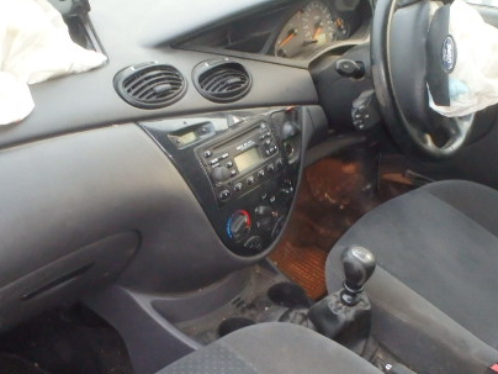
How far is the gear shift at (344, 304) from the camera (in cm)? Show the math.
Endpoints: (371, 252), (328, 338)
Physical size ~ 17.0 cm
Size in pixels = sqrt((371 - 328)**2 + (338 - 252)**2) = 96 px
Focal length ~ 640 px
Depth = focal length * physical size / size in pixels = 640 * 17.0 / 96 = 113.3 cm
